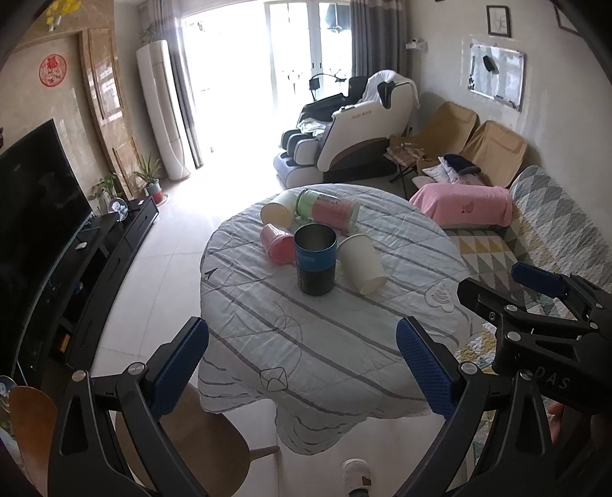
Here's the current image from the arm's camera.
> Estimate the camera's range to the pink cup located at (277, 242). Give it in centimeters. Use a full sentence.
Relative to the camera, the pink cup located at (277, 242) sits at a depth of 42.6 centimeters.
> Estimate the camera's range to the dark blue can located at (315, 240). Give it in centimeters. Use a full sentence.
Relative to the camera, the dark blue can located at (315, 240) sits at a depth of 37.4 centimeters.
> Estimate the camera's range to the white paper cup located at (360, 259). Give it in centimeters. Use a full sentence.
Relative to the camera, the white paper cup located at (360, 259) sits at a depth of 38.4 centimeters.
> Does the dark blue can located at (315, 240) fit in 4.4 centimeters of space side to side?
no
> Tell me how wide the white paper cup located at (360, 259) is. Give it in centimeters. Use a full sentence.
A grasp on the white paper cup located at (360, 259) requires a jaw opening of about 6.6 centimeters.
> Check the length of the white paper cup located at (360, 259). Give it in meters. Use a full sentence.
The span of the white paper cup located at (360, 259) along its longest direction is 0.102 meters.
